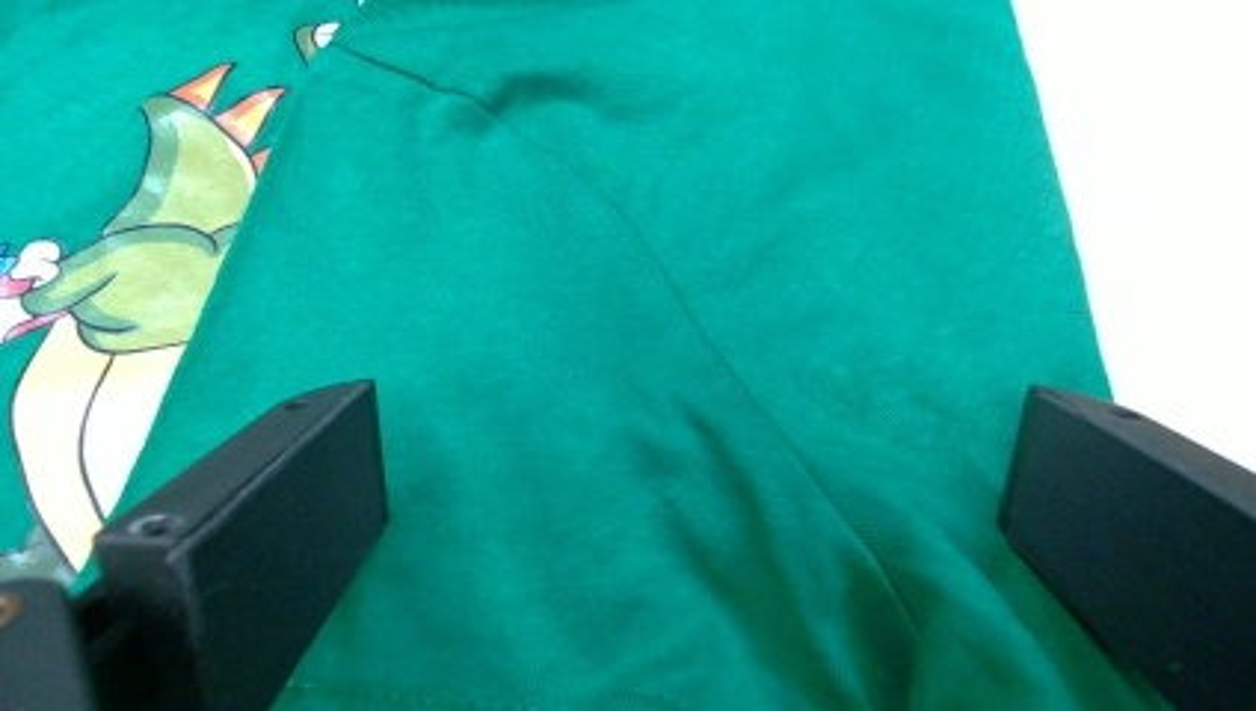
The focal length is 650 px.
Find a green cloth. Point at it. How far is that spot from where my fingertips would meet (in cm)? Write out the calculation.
Where the fingertips would meet: pixel (678, 393), depth ≈ 11.2 cm
Green cloth: pixel (665, 229), depth ≈ 10.0 cm
Forward = object depth − fingertip depth = 10.0 − 11.2 = -1.2 cm
Right of the fingertips ≈ -0.3 cm
Down from the fingertips ≈ -2.6 cm
Total distance = √(forward² + right² + down²) = √((-1.2)² + (-0.3)² + (-2.6)²) = 2.9 cm
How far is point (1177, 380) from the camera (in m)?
0.109
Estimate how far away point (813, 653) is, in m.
0.077
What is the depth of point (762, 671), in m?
0.077
